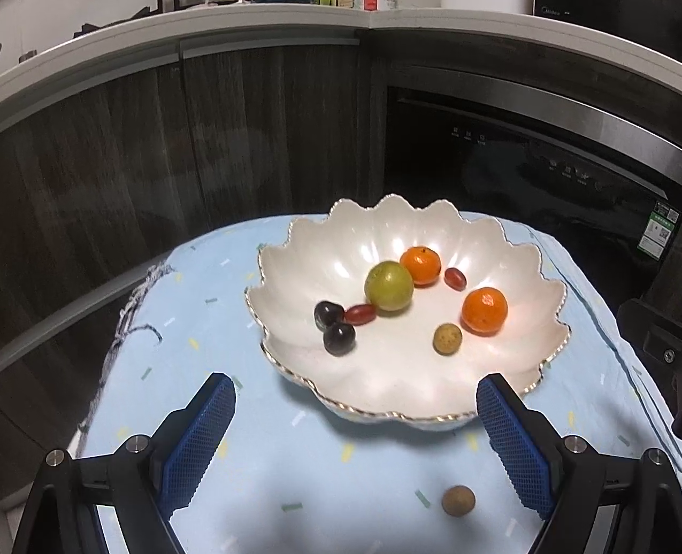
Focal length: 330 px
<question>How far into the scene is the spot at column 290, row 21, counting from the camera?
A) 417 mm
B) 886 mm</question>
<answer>A) 417 mm</answer>
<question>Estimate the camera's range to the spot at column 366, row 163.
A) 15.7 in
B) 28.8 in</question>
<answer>B) 28.8 in</answer>
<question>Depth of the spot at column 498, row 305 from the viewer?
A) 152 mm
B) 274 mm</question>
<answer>B) 274 mm</answer>
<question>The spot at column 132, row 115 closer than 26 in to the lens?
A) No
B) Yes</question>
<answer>B) Yes</answer>
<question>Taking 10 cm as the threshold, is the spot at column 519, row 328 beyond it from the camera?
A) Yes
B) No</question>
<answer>A) Yes</answer>
